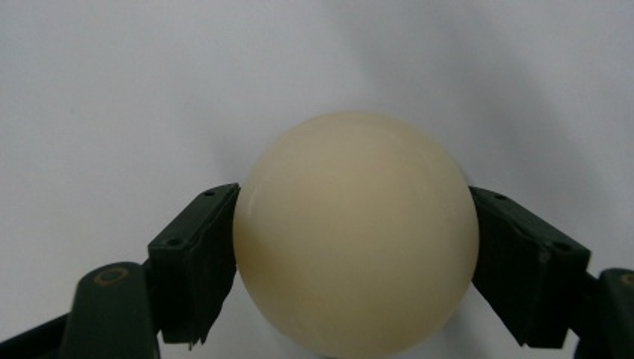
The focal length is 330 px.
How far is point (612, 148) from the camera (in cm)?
11.1
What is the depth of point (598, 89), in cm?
11.0
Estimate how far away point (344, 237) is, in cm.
7.5
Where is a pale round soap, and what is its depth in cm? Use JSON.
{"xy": [355, 220], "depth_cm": 7.5}
